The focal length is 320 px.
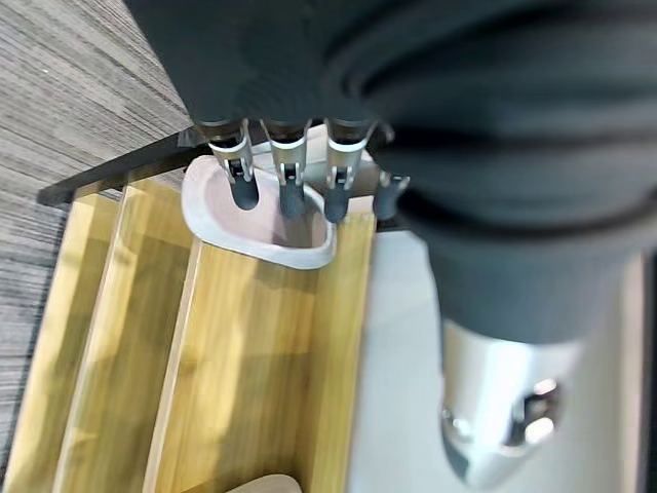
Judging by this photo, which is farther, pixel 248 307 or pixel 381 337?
pixel 381 337

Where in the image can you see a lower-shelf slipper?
(262,220)

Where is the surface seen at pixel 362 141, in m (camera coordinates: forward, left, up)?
(0.115, -0.010, 0.044)

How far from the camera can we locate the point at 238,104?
0.07 m

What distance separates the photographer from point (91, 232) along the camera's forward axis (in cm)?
48.2

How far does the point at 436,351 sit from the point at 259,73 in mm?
375

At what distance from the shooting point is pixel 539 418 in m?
0.10

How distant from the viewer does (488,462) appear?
10.3 centimetres

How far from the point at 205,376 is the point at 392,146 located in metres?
0.29

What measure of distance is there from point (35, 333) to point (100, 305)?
0.26 meters

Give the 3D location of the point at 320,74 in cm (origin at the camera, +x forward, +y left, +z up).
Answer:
(5.9, 0.3, 3.5)

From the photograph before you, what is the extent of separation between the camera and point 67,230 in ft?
1.50

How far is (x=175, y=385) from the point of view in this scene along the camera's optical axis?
0.27 meters

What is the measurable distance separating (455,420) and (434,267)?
0.05 meters

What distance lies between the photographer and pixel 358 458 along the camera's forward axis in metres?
0.39

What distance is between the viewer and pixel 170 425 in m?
0.27

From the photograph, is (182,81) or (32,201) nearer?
(182,81)

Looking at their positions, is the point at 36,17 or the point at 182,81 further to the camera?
the point at 36,17
